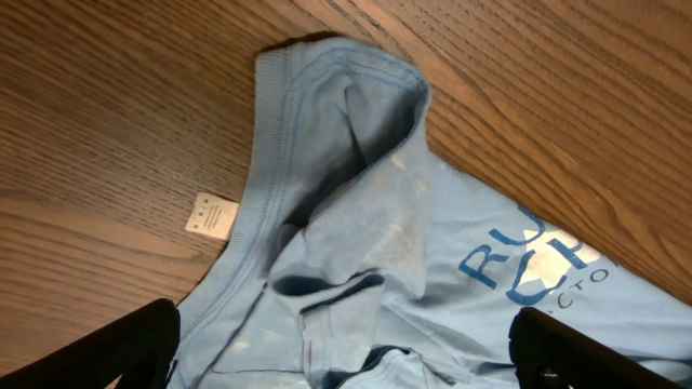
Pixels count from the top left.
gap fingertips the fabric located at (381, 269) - 117 millimetres.
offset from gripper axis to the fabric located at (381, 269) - 21 millimetres to the right, then 60 millimetres down.
